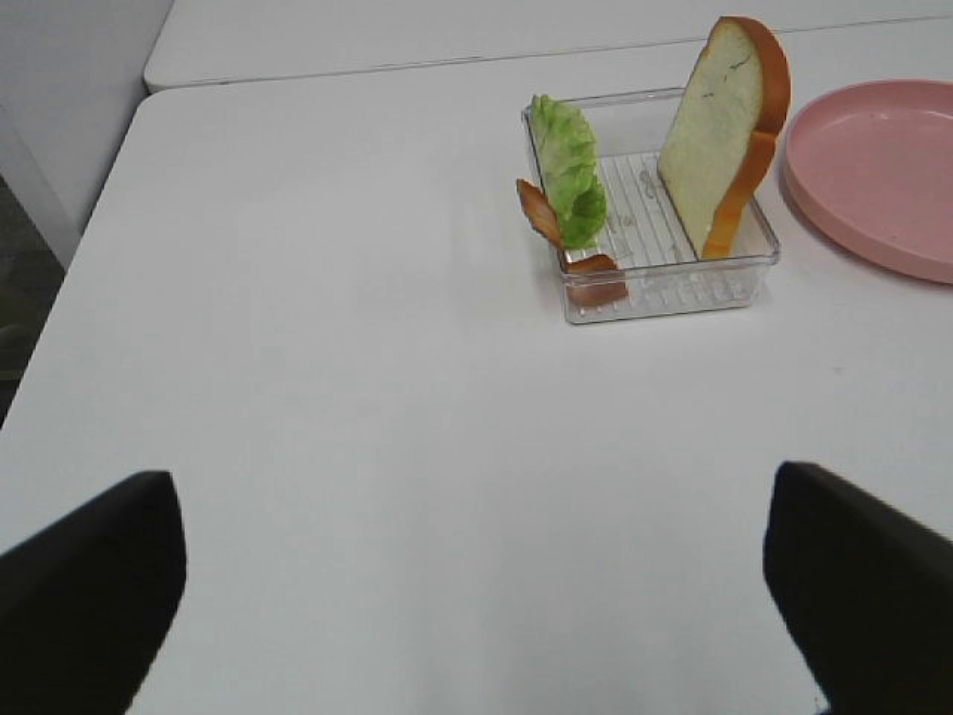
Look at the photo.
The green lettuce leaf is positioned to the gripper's right.
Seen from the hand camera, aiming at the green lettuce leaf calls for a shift up.
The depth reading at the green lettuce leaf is 19.8 inches.
